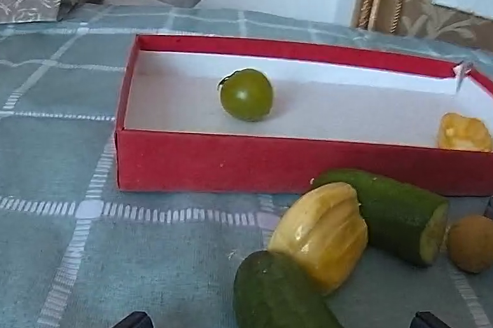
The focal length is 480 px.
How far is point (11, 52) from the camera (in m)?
0.387
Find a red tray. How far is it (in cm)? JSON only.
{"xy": [224, 164], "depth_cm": 23.2}
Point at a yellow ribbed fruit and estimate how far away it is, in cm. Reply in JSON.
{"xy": [323, 237], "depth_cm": 18.6}
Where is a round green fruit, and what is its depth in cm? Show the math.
Pixel: (247, 94)
Endpoints: (220, 102), (273, 90)
Size in the image = sqrt((273 - 220)^2 + (102 - 90)^2) = 54 px
True size ≈ 3.6 cm
Depth = focal length * true size / size in the image = 480 * 3.6 / 54 = 32.0 cm
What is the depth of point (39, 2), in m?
0.446
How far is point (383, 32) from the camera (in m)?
0.748
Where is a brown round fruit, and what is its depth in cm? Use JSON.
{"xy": [476, 243], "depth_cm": 21.6}
